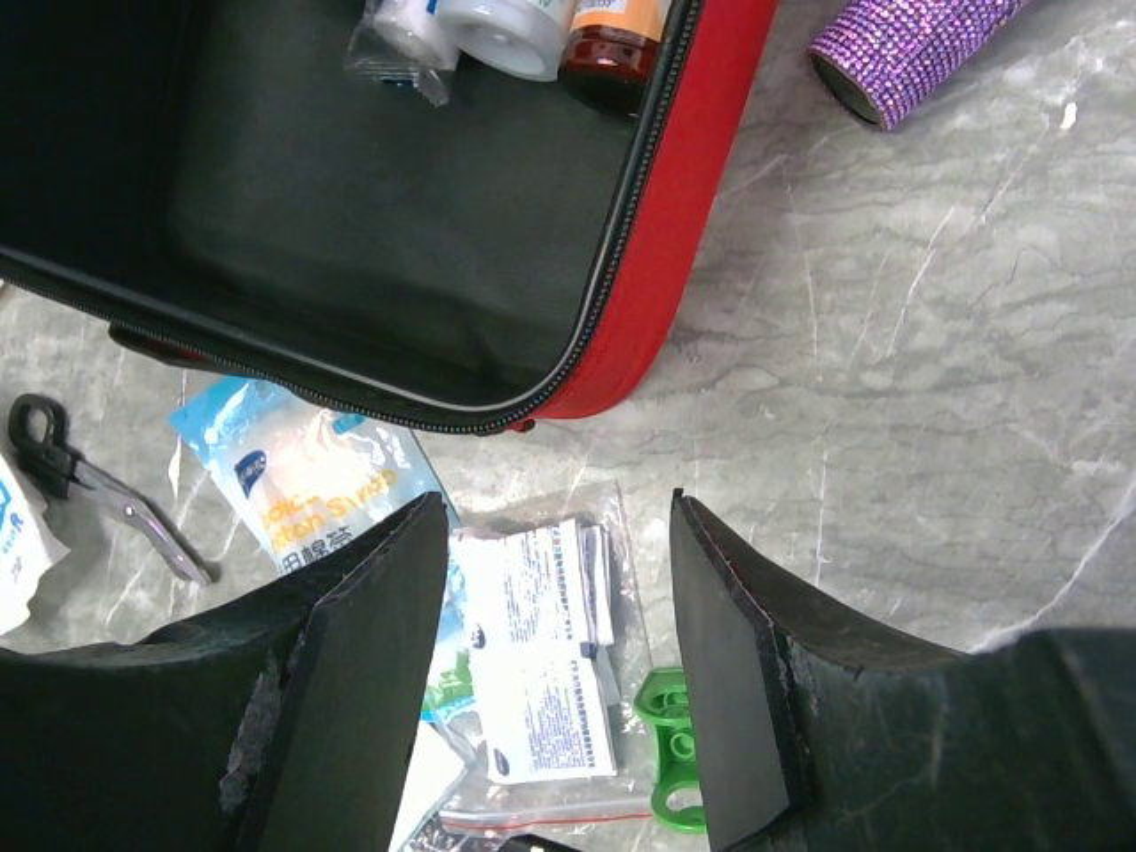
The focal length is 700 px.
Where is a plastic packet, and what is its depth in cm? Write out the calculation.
Pixel: (510, 622)
Edges: (470, 663), (648, 656)
Span in the image = sqrt((648 - 470)^2 + (663 - 656)^2) = 178 px
Actual span: about 6.6 cm
Distance from the camera = focal length * actual span / span in the image = 700 * 6.6 / 178 = 26.0 cm
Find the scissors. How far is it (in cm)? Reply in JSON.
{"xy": [45, 457], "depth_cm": 34.7}
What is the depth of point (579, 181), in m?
0.252
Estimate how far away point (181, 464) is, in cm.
32.4
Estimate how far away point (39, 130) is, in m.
0.261
